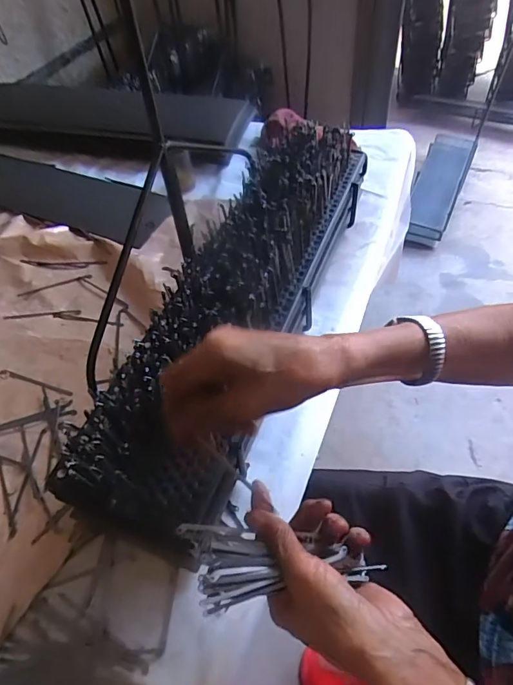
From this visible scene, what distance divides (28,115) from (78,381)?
0.76m

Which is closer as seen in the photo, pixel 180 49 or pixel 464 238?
pixel 180 49

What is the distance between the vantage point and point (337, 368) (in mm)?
315

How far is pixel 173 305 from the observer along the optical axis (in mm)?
466

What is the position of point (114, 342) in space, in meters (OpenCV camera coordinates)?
(-0.192, 0.000, 0.616)

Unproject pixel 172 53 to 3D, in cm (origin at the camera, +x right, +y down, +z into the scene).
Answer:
(-23.9, -82.1, 129.1)

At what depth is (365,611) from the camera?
279mm

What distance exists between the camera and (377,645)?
0.26 meters

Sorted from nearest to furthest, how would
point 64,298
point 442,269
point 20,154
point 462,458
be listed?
point 64,298 → point 20,154 → point 462,458 → point 442,269

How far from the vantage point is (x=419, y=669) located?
256 mm

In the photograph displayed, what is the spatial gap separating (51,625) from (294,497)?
25.1cm

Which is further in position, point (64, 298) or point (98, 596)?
point (64, 298)

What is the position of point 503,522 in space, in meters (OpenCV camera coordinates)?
(0.241, 0.175, 0.445)

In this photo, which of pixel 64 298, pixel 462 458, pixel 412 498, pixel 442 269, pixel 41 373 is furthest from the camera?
pixel 442 269

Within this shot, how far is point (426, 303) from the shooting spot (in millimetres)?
1444

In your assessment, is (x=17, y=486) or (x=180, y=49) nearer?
(x=17, y=486)

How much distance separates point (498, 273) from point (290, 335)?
4.806 ft

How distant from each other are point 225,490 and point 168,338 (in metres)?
0.15

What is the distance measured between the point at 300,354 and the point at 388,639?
17.7 centimetres

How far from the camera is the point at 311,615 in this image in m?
0.28

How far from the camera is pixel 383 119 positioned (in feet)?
8.25

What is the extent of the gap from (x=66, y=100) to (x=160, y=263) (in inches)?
23.69

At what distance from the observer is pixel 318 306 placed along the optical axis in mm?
618
